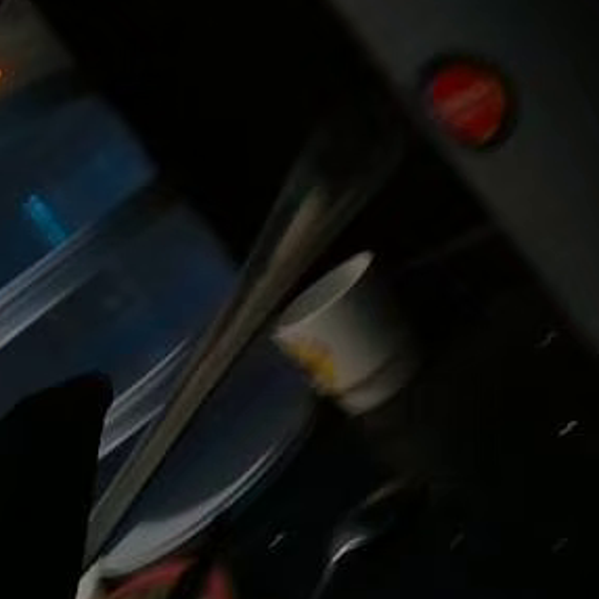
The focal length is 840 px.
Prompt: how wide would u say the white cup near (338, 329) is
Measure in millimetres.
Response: 73

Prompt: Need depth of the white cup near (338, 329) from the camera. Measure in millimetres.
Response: 566

